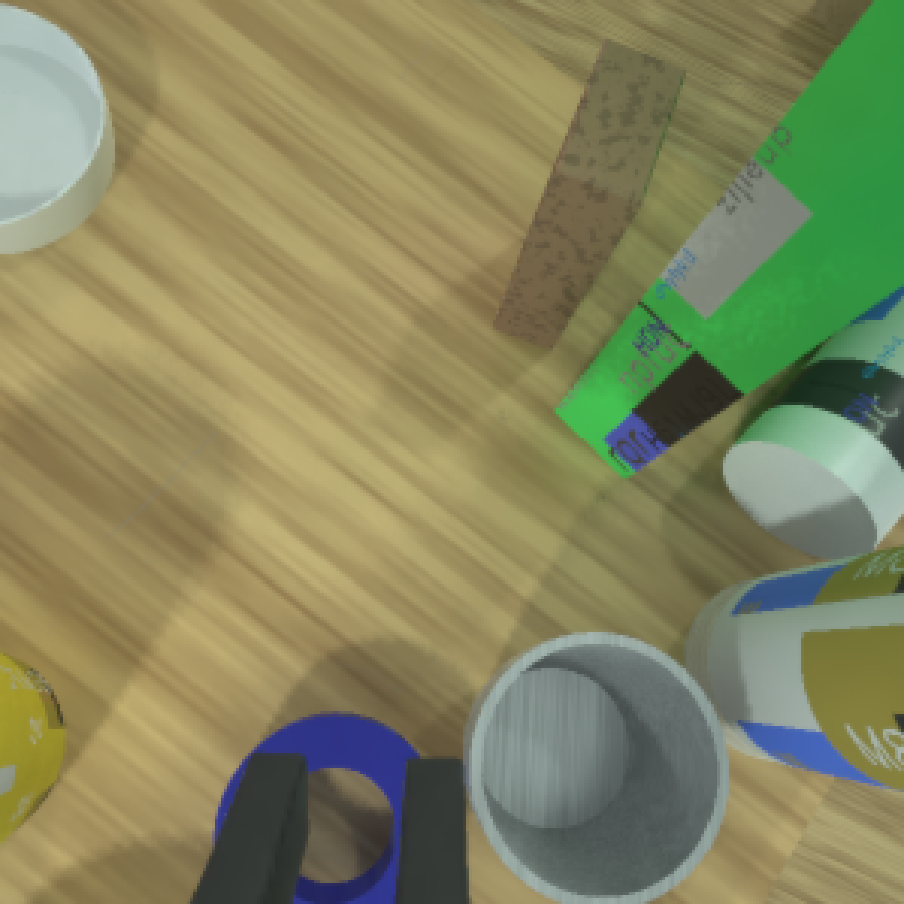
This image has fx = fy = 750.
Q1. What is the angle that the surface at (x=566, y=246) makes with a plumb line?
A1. 0 deg

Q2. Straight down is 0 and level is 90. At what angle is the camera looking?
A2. 18 deg

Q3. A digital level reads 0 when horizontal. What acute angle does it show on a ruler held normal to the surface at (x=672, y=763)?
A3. 8 deg

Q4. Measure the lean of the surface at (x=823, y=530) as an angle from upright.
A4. 0 deg

